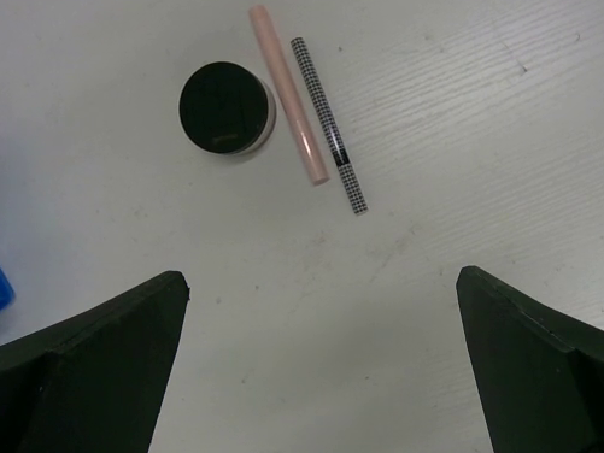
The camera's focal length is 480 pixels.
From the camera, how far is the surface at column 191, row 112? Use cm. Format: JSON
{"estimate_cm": 33.0}
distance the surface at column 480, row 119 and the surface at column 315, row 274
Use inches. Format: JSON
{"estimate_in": 6.1}
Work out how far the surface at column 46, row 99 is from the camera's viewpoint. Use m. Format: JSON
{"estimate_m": 0.390}
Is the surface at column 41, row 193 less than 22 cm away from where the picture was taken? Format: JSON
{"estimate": false}
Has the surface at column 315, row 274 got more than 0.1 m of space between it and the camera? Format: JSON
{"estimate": true}
